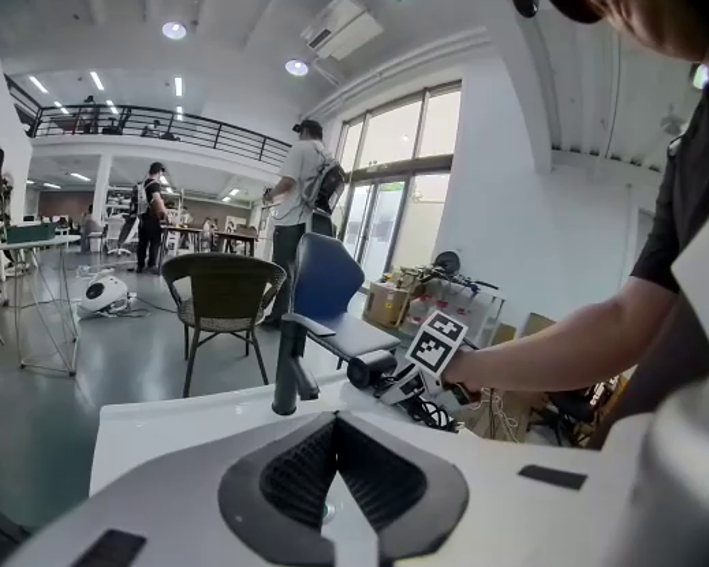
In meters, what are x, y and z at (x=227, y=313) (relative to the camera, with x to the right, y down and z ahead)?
(-0.497, 0.111, 0.713)

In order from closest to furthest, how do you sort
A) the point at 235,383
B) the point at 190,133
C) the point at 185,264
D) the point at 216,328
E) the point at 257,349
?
1. the point at 185,264
2. the point at 216,328
3. the point at 257,349
4. the point at 235,383
5. the point at 190,133

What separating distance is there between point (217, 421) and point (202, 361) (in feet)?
3.490

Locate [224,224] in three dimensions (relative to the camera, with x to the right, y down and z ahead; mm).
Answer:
(-4637, -2243, 6570)

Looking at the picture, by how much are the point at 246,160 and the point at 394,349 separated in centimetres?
609.7

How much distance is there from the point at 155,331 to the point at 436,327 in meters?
1.764

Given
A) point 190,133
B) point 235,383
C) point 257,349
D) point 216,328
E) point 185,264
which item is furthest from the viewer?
point 190,133

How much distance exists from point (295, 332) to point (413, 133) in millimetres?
4711

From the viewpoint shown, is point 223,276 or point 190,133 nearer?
point 223,276

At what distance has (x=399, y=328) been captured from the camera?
261.5 centimetres

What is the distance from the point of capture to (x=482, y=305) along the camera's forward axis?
6.739 feet

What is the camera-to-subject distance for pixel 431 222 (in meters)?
3.363

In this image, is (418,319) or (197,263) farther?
(418,319)

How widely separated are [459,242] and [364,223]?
2222 mm

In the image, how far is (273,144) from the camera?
5.153m

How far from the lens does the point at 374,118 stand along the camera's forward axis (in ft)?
14.425

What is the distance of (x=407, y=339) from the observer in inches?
91.70

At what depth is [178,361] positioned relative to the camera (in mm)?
906

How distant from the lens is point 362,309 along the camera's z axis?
3.126 meters

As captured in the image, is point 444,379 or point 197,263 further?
point 197,263

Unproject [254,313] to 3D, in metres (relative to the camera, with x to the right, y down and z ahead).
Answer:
(-0.415, 0.122, 0.793)

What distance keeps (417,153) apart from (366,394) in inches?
167.97

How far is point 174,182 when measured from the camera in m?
4.819
